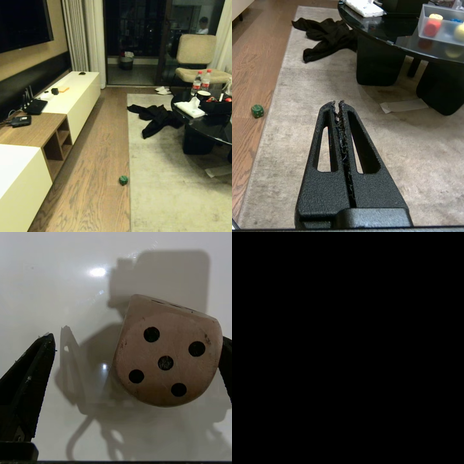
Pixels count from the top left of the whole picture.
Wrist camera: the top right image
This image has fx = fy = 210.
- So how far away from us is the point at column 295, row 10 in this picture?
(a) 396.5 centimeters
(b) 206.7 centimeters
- b
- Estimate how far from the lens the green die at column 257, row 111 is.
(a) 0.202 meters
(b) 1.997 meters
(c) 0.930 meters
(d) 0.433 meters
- c
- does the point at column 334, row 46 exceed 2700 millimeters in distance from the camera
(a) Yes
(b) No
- b
